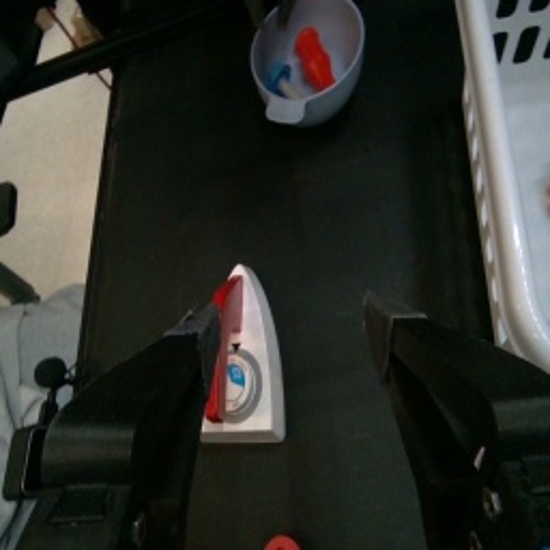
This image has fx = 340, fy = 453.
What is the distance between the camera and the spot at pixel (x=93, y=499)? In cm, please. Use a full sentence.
From the look of it, the spot at pixel (x=93, y=499) is 6.8 centimeters from the camera.
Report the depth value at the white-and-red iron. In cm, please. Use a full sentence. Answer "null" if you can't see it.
The depth of the white-and-red iron is 26.1 centimeters.
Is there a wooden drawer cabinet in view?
No
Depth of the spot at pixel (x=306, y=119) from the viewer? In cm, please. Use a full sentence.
From the lens, the spot at pixel (x=306, y=119) is about 34.9 centimeters away.
